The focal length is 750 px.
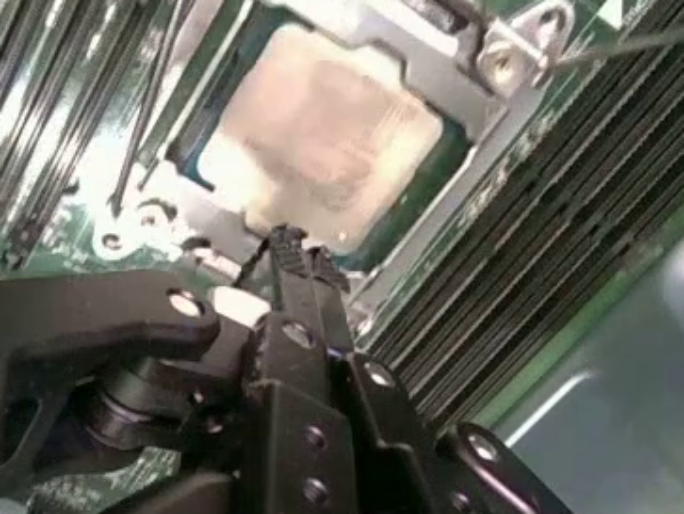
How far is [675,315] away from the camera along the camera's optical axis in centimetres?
19.0

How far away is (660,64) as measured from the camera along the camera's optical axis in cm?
17.5

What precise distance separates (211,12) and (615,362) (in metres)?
0.129

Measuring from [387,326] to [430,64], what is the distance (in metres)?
0.067

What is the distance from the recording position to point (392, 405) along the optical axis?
0.117m

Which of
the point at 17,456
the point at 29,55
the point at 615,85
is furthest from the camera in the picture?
the point at 615,85

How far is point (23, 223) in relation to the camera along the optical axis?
0.171m

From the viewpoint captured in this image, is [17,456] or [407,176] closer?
[17,456]

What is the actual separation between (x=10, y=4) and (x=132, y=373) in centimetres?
9.3

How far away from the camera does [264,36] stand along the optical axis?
0.158 metres

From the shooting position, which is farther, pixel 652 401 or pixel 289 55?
pixel 652 401

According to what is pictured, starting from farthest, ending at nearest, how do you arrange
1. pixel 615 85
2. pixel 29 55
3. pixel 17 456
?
1. pixel 615 85
2. pixel 29 55
3. pixel 17 456

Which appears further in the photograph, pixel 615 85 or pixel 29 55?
pixel 615 85

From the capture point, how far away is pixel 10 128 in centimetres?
16.1

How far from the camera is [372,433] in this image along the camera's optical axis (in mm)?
106

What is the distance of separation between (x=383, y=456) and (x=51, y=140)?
109 millimetres

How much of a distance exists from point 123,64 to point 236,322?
6.9cm

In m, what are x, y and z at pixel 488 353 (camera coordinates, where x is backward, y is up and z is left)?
(-0.204, -0.026, -0.038)

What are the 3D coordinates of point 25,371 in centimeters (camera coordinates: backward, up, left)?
(-8.1, -1.3, 3.6)

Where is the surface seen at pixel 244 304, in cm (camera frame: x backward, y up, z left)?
(-13.5, -0.9, 1.8)

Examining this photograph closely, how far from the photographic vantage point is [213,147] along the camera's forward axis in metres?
0.165

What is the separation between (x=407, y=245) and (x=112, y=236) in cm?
7.1

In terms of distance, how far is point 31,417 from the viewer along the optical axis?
8.9cm
